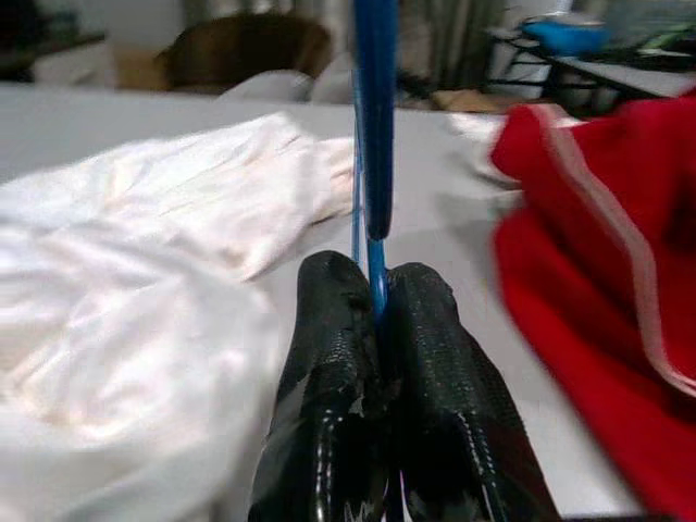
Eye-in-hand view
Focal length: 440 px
Question: Distance of the spot at pixel (x=251, y=255) from the lens? In meters, please.
Answer: 0.295 metres

Question: Checking: how far is the spot at pixel (x=504, y=121) from my camera right now? In meters, please.
Answer: 0.329 metres

Question: Distance of the spot at pixel (x=618, y=473) relative to the spot at pixel (x=467, y=225)? In meters, please.
Answer: 0.224 metres

Question: Between the spot at pixel (x=618, y=473) and the spot at pixel (x=467, y=225), how much farther out is the latter? In meters, please.
Answer: 0.187 metres

Question: Camera distance of the spot at pixel (x=115, y=422)? In meters, please.
Answer: 0.172 metres

